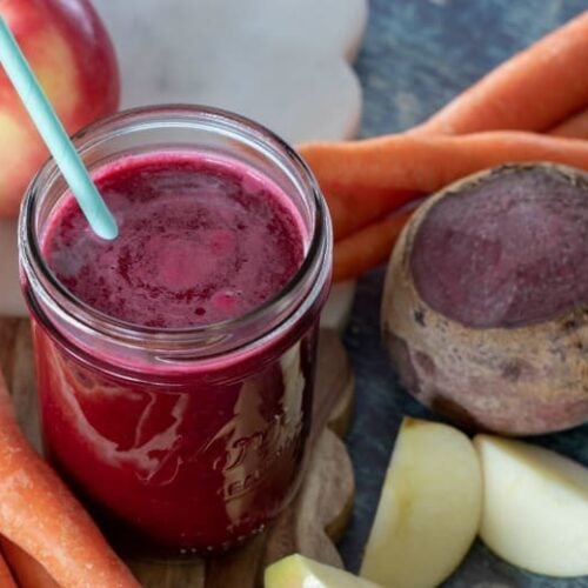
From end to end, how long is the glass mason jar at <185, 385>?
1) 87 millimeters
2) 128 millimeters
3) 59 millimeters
2
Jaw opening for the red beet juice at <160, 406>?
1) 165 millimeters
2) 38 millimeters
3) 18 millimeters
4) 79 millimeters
4
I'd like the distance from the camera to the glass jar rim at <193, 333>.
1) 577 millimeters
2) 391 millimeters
1
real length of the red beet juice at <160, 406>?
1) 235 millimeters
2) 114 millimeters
2
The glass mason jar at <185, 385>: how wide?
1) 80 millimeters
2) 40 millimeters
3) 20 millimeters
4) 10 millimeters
1
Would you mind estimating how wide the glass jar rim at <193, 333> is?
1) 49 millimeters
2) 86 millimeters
2
